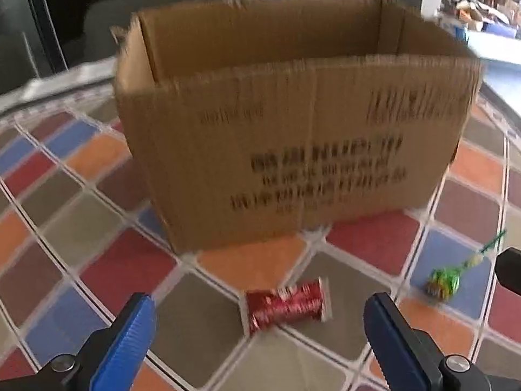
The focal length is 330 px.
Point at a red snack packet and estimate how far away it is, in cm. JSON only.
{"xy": [289, 304], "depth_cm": 21.1}
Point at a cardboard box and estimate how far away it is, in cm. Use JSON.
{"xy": [268, 116], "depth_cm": 17.0}
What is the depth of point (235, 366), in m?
0.20
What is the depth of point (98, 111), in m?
0.42
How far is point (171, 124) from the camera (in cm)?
16.1
